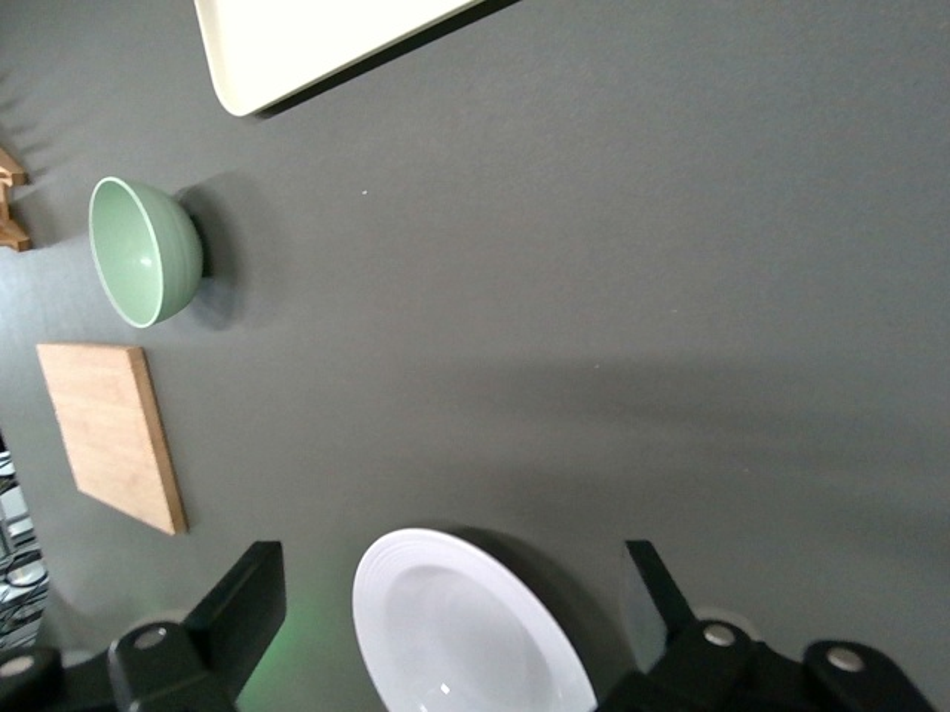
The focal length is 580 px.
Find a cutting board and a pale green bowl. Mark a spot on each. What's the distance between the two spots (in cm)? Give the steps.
Cutting board: at (100, 384), depth ≈ 73.9 cm
Pale green bowl: at (123, 211), depth ≈ 53.9 cm
Gap in the image plane ≈ 23.4 cm
Depth gap = 73.9 - 53.9 = 20.0 cm
Distance = sqrt(gap in the image plane^2 + depth gap^2) = sqrt(23.4^2 + 20.0^2) = 30.8 cm
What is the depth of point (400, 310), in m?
0.401
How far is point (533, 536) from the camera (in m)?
0.379
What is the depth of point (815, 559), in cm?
27.6
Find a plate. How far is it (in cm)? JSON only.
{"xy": [456, 637], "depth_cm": 43.1}
